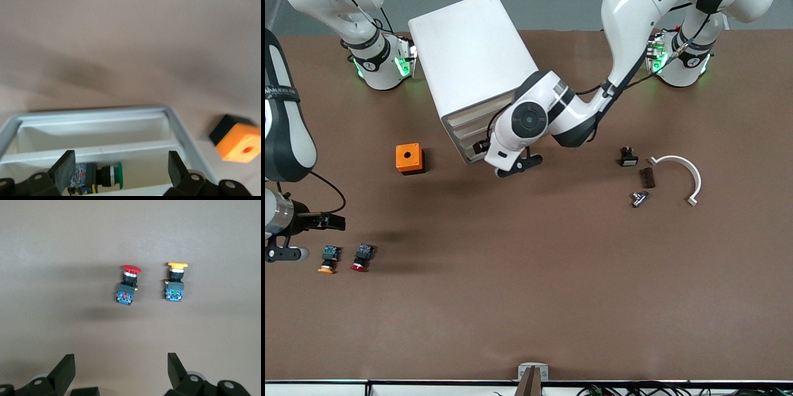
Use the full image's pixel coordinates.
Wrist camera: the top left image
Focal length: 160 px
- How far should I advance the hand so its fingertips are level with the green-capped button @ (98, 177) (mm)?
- 56mm
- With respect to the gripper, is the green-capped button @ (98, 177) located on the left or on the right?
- left
